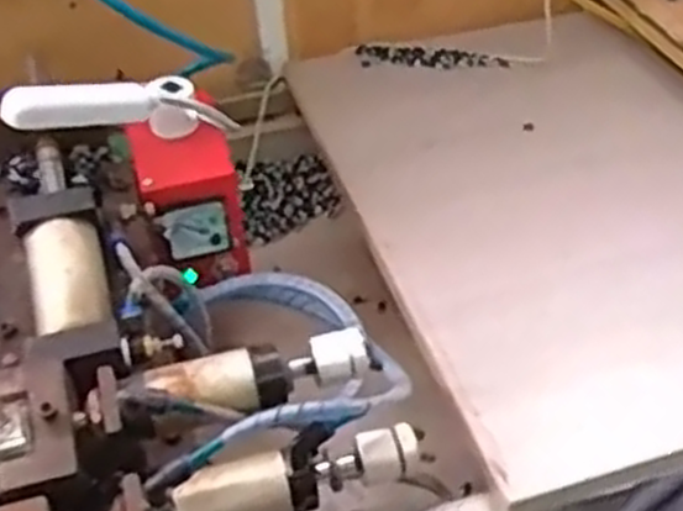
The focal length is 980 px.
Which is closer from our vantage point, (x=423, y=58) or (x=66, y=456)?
(x=66, y=456)

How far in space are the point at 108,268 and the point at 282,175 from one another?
0.39 metres

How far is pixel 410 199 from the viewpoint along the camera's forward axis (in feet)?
2.59

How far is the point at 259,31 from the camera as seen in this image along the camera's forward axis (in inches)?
40.76

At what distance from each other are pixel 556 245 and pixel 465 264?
2.92 inches

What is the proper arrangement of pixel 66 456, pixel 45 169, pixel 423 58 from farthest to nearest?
pixel 423 58
pixel 45 169
pixel 66 456

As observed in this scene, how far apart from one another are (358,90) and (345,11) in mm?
117

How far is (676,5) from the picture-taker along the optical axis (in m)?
0.94

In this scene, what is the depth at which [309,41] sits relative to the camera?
105.0cm

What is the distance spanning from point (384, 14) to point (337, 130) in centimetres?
20.7

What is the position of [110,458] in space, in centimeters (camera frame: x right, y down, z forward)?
(-13.1, 11.6, 59.0)

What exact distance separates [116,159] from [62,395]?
0.24 meters

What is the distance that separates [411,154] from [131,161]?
0.792ft

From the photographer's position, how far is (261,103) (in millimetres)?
1019

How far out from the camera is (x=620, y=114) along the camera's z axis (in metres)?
0.86

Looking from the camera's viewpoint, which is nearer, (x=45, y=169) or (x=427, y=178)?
(x=45, y=169)

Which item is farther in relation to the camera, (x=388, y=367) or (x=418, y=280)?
(x=418, y=280)

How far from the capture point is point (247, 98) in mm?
1034

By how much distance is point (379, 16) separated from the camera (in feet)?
3.41

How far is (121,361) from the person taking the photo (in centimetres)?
60.3

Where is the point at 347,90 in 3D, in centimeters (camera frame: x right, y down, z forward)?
(0.8, -16.4, 97.3)

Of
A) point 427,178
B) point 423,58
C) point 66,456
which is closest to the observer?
point 66,456

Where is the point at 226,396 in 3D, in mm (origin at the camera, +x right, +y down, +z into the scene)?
(-62, 78, 561)
